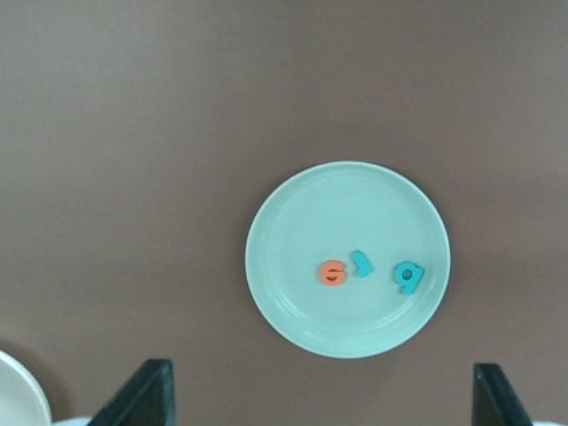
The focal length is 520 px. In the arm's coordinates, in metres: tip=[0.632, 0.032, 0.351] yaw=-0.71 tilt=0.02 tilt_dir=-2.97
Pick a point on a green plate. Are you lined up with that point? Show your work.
Green plate: at (332, 207)
Spot straight below the gripper: (352, 201)
Gap right in the picture ≈ -0.020 m
Gap up in the picture ≈ -0.006 m
Picture right, in the arm's axes = (cos(yaw), sin(yaw)) = (cos(-0.71), sin(-0.71)) = (0.758, -0.652)
Picture up, in the arm's axes = (-sin(yaw), cos(yaw)) = (0.652, 0.758)
Move = gap right × picture right + gap up × picture up = -0.020 × (0.758, -0.652) + (-0.006) × (0.652, 0.758) = (-0.019, 0.008) m
Target = tip + move = (0.632, 0.032) + (-0.019, 0.008) = (0.613, 0.040) m
Distance to move = √((-0.019)² + 0.008²) = 0.021 m
Lined up (within 0.02 m)? 0.021 ≥ 0.02, so no
